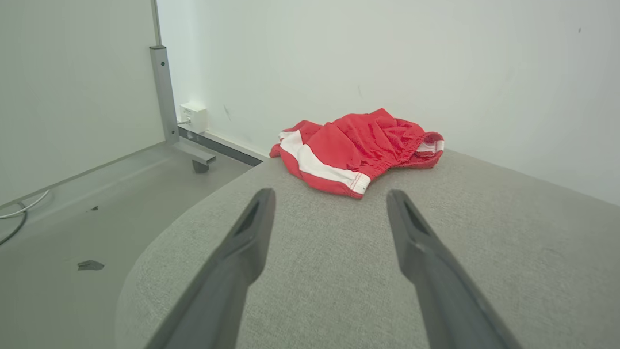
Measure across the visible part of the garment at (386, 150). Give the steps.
Real span: about 24.2 cm
Opposite edges: (285, 166), (444, 142)
Span in pixels = sqrt((444 - 285)^2 + (166 - 142)^2) = 161 px
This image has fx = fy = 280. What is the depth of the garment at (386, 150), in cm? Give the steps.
Depth = focal length * real span / span in pixels = 280 * 24.2 / 161 = 42.1 cm
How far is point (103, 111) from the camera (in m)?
0.735
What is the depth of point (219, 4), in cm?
79.5
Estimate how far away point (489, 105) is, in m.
0.614
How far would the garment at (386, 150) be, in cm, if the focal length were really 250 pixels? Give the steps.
Depth = focal length * real span / span in pixels = 250 * 24.2 / 161 = 37.6 cm
